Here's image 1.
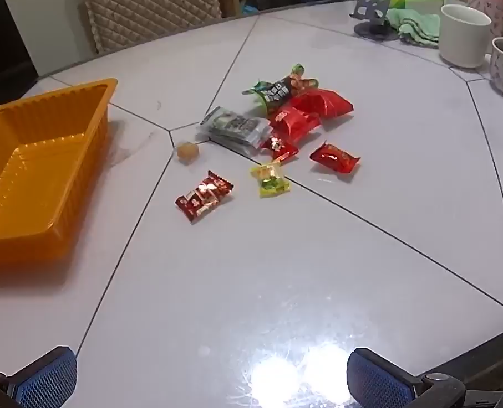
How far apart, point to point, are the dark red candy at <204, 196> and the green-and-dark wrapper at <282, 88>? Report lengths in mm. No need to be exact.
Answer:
192 millimeters
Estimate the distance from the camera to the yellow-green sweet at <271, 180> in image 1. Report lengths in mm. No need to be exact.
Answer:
425 millimeters
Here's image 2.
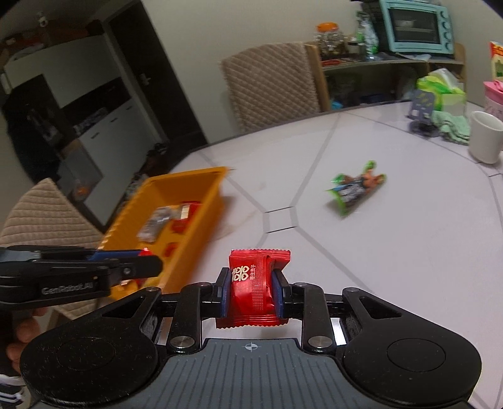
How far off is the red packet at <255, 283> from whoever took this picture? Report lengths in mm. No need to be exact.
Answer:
131 millimeters
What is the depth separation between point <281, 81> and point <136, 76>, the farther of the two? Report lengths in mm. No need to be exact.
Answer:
1444 millimeters
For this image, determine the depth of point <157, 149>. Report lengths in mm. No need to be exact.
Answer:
2896 millimeters
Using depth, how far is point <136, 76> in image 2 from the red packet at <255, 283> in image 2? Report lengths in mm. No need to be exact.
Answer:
3433 millimeters
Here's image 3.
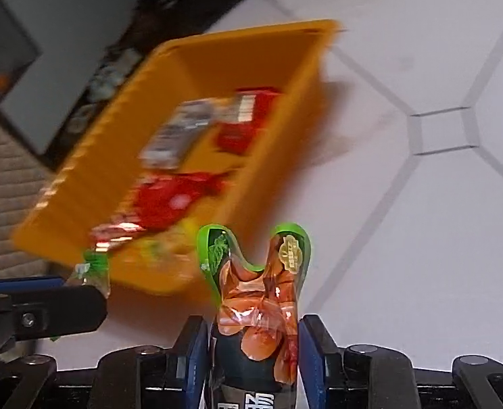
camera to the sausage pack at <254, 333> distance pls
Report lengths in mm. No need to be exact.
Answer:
132 millimeters
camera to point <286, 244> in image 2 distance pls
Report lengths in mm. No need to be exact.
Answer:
334 millimeters
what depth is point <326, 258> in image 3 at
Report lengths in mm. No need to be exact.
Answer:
343 millimeters
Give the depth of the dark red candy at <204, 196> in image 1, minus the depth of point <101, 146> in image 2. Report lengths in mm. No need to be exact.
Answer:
-1590 millimeters
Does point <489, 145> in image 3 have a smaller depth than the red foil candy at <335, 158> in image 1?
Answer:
Yes
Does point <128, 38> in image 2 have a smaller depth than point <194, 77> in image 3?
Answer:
No
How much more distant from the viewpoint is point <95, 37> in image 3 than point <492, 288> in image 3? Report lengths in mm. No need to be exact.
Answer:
2309 millimeters
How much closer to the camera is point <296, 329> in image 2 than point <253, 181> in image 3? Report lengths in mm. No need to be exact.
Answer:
89 millimeters
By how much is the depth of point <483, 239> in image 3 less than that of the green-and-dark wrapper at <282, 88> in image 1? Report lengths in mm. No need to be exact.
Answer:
218 millimeters
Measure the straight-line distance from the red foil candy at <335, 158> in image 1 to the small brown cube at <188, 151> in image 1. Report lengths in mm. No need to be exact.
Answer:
167 millimeters
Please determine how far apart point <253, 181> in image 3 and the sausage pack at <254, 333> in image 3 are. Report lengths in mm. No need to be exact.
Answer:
205 millimeters
